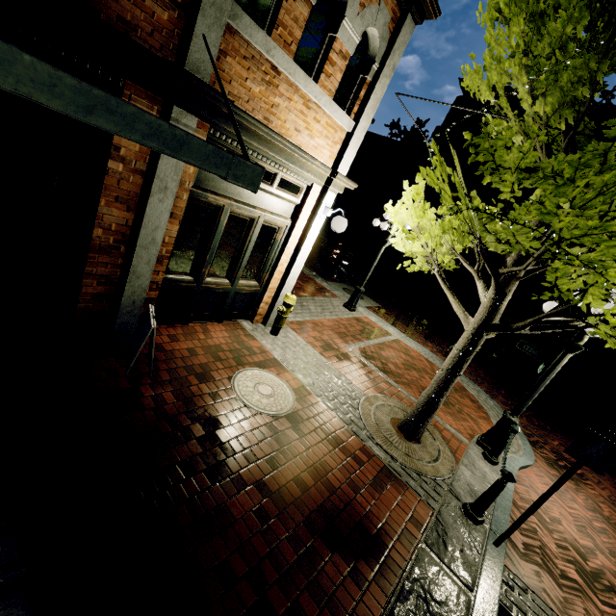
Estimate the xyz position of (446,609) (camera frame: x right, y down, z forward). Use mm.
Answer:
(1351, 2951, 3012)

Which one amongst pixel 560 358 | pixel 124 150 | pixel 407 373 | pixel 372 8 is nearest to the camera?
pixel 124 150

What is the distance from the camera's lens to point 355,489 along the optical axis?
3.87m

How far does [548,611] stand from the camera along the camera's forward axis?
3.67 meters

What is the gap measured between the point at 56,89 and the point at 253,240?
14.8ft

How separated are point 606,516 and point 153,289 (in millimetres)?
9664

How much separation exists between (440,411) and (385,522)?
150 inches

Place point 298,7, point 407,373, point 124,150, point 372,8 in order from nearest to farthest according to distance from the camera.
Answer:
point 124,150 < point 298,7 < point 372,8 < point 407,373

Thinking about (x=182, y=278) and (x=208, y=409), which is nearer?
(x=208, y=409)

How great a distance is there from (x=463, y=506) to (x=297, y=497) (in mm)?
2611

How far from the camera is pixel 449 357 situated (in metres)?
4.95

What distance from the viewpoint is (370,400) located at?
5859mm

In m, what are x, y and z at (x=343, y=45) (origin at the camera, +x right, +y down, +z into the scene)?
(0.51, -3.80, 4.46)

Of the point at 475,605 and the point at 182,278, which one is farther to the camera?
the point at 182,278

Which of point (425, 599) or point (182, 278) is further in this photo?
point (182, 278)

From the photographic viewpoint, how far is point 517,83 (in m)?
3.78

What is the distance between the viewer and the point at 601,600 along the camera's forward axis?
4.19 meters

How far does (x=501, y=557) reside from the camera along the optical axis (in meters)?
3.88

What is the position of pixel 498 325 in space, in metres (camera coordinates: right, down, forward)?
(2.77, 0.26, 4.49)

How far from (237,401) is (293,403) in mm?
883

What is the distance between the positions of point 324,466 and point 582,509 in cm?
595

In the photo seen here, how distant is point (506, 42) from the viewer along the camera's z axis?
3.60 m

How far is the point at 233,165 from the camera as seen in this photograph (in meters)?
1.54
